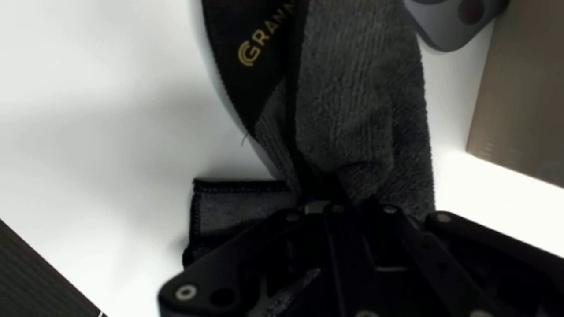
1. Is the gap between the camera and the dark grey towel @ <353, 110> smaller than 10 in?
yes
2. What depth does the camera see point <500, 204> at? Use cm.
19.1 cm
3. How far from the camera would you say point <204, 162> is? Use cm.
17.2 cm
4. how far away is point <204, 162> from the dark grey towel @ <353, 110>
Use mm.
82 mm
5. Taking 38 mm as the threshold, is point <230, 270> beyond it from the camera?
yes
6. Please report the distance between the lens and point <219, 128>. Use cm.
16.8 cm
